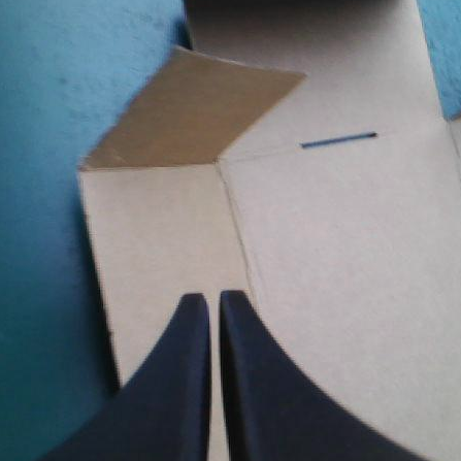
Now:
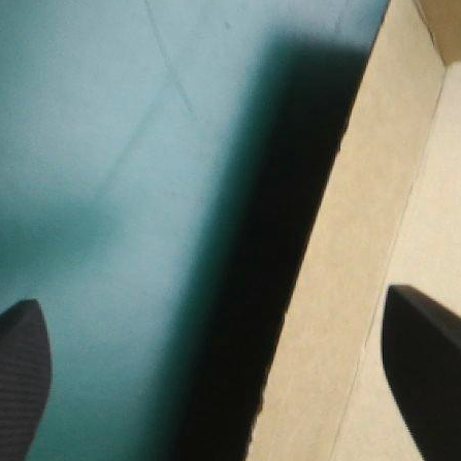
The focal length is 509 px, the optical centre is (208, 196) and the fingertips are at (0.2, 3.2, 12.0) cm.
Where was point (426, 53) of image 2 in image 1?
[172, 179]
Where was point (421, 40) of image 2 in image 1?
[155, 179]
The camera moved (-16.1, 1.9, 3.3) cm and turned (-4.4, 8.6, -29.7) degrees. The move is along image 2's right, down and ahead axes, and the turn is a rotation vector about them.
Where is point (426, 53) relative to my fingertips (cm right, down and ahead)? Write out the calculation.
In image 1: (172, 179)
Lens distortion: small
With the camera's turn undone = (172, 179) rotated by (4.4, -8.6, 29.7) degrees = (120, 105)
Shift in x = 120 - 426 = -306 px
Pixels from centre = 120 - 208 = -88 px
Depth = (focal length * move right - pixels from centre * move ahead) / shift = (509 * (-16.1) - (-88) * 3.3) / (-306) = (-8194.9 - (-290.4)) / (-306) = -7904.5 / (-306) = 25.8 cm
Right of the camera ≈ 10.9 cm
Down from the camera ≈ -7.2 cm
Offset = (right, down, depth) - fingertips = (10.9, -7.2, 25.8) - (0.2, 3.2, 12.0) = (10.7, -10.4, 13.8) cm
Between the fingers? no
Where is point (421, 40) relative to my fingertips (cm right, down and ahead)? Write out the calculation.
In image 1: (155, 179)
Lens distortion: small
With the camera's turn undone = (155, 179) rotated by (4.4, -8.6, 29.7) degrees = (105, 96)
Shift in x = 105 - 421 = -316 px
Pixels from centre = 105 - 208 = -103 px
Depth = (focal length * move right - pixels from centre * move ahead) / shift = (509 * (-16.1) - (-103) * 3.3) / (-316) = (-8194.9 - (-339.9)) / (-316) = -7855 / (-316) = 24.9 cm
Right of the camera = (x - centre x) * depth / focal length = (421 - 208) * 24.9 / 509 = 10.4 cm
Down from the camera = (y - centre y) * depth / focal length = (40 - 196) * 24.9 / 509 = -7.6 cm
Offset = (right, down, depth) - fingertips = (10.4, -7.6, 24.9) - (0.2, 3.2, 12.0) = (10.2, -10.8, 12.9) cm
Between the fingers? no
